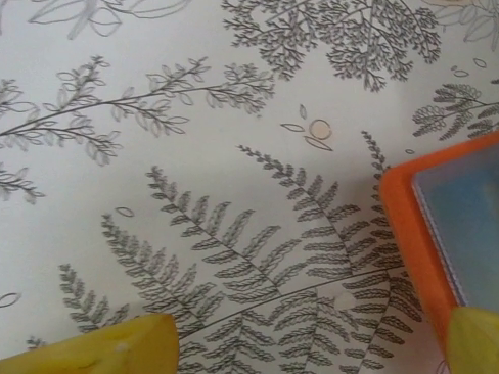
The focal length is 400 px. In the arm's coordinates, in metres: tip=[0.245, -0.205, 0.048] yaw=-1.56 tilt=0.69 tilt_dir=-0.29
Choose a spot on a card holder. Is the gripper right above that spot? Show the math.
Card holder: at (412, 234)
Where the gripper would land: (287, 314)
Error right in the picture ≈ 0.032 m
Error up in the picture ≈ 0.023 m
Picture right, in the arm's axes = (cos(yaw), sin(yaw)) = (cos(-1.56), sin(-1.56)) = (0.011, -1.000)
Picture up, in the arm's axes = (-sin(yaw), cos(yaw)) = (1.000, 0.011)
Move = error right · picture right + error up · picture up = 0.032 · (0.011, -1.000) + 0.023 · (1.000, 0.011) = (0.023, -0.032) m
Goal = tip + move = (0.245, -0.205) + (0.023, -0.032) = (0.268, -0.237) m
Length of the move = √(0.023² + (-0.032)²) = 0.039 m
Lined up (within 0.02 m)? 0.039 ≥ 0.02, so no
